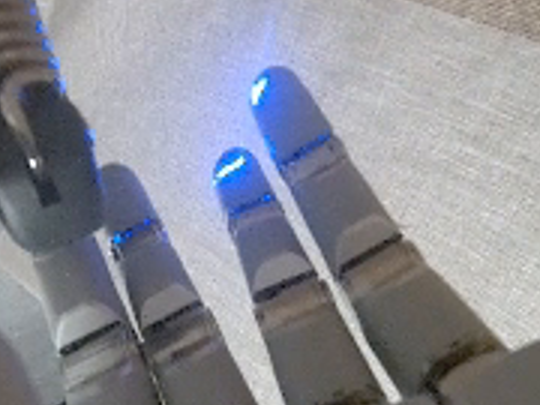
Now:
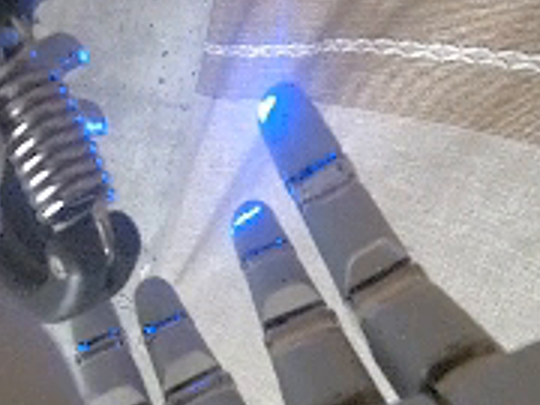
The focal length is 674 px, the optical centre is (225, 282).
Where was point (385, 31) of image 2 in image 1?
out of view
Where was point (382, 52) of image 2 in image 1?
out of view
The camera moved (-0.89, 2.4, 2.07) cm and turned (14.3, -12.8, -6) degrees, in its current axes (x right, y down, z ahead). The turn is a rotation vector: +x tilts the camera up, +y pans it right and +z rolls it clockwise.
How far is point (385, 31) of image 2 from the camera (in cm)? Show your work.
Same point in image 1: out of view, so can't triangulate
Depth by eye ≈ 58.5 cm
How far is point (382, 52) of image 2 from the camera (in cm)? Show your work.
Same point in image 1: out of view, so can't triangulate
Depth by eye ≈ 59.0 cm
